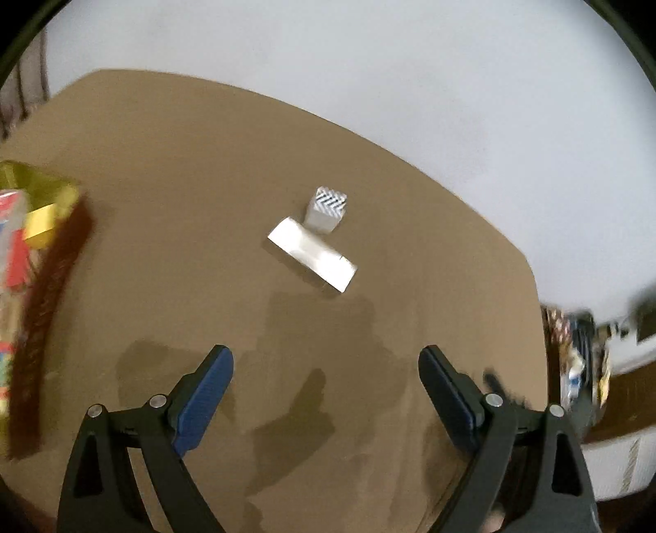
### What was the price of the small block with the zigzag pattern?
The price of the block cannot be determined from the photo.

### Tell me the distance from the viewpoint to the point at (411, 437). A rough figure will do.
Approximately 20 centimeters.

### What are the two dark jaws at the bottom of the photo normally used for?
Gripping and picking up objects.

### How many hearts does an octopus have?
An octopus has three hearts.

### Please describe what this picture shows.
The picture shows a brown surface holding a small block with a zigzag-patterned face and a shiny pale rectangular piece, with two dark gripper fingers in the foreground and containers of assorted items at the left and right edges.

